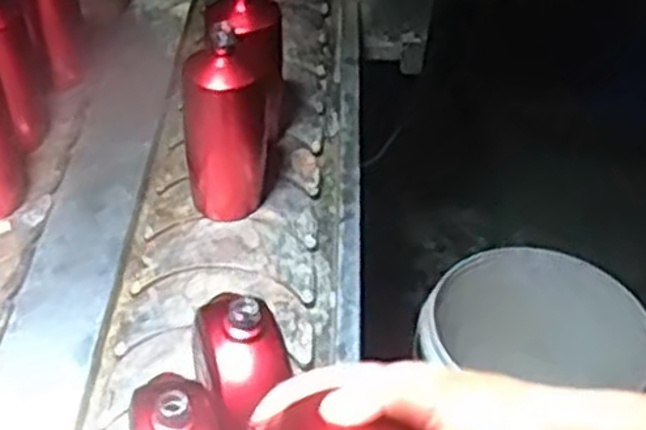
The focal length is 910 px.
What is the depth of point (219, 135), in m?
0.879
